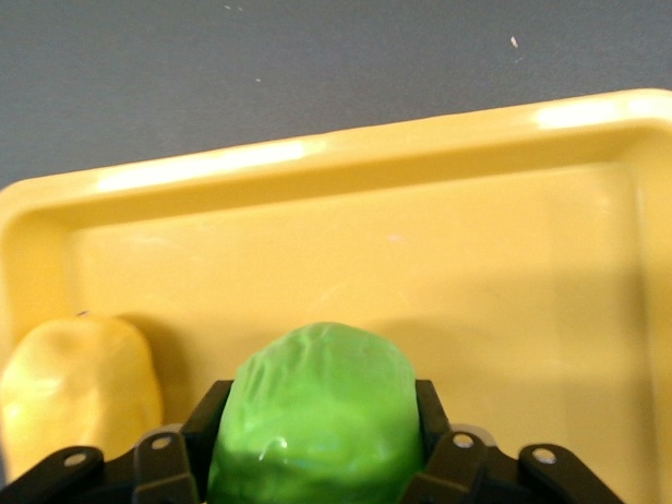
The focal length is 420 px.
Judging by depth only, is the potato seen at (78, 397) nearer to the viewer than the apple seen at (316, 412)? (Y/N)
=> N
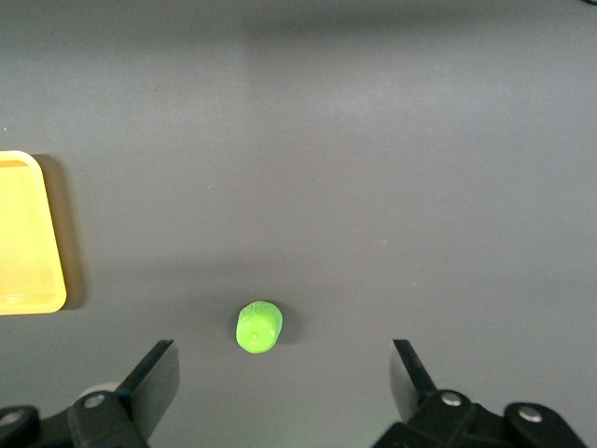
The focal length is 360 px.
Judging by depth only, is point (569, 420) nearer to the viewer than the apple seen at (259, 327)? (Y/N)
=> N
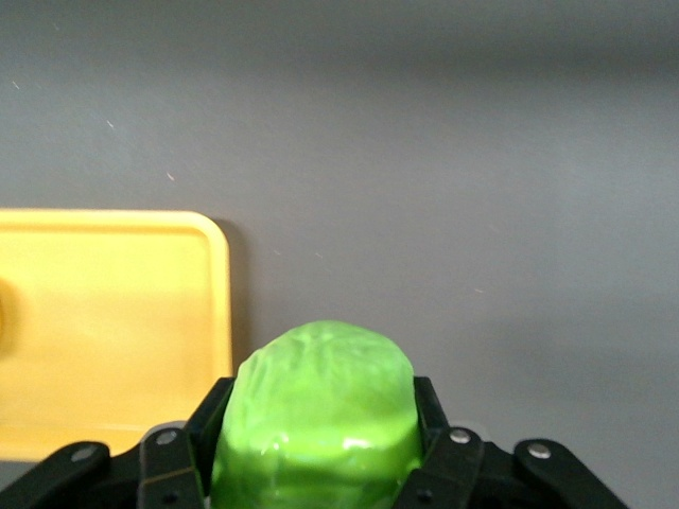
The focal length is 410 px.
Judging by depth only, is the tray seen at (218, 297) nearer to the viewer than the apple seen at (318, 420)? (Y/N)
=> N
